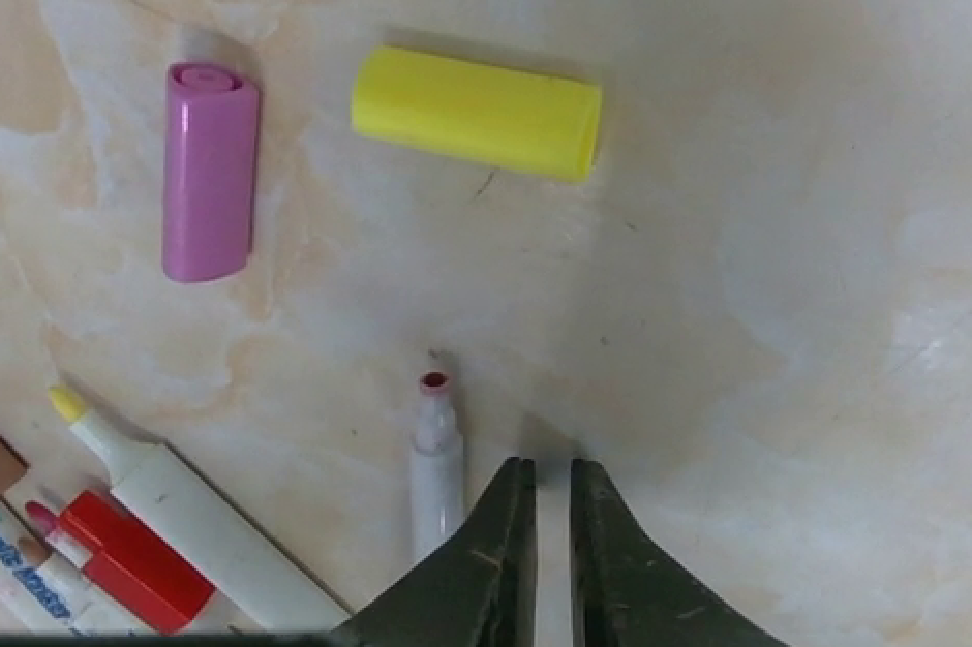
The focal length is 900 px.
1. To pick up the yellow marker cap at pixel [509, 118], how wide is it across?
Roughly 1.1 centimetres.
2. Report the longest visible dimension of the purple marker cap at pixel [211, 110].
Roughly 3.1 centimetres.
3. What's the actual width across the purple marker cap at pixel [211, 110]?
Roughly 1.2 centimetres.
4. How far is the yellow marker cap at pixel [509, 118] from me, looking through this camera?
Roughly 11.0 centimetres.
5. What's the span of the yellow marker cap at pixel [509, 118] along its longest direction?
Roughly 3.1 centimetres.
